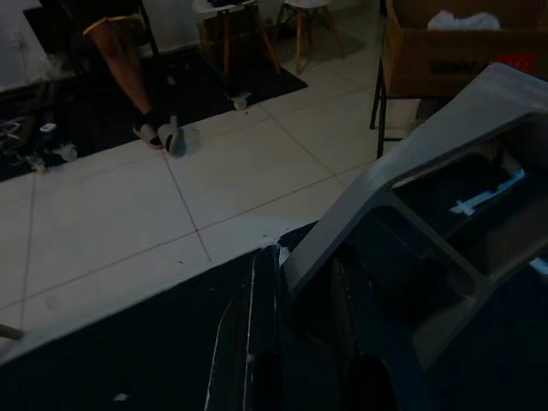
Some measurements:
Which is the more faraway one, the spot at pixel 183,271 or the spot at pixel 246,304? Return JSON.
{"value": "spot at pixel 183,271"}

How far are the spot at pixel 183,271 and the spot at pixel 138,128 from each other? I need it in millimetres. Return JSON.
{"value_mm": 886}

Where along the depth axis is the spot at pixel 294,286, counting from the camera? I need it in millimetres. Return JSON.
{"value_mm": 91}

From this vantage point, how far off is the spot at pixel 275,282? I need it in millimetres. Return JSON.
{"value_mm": 86}

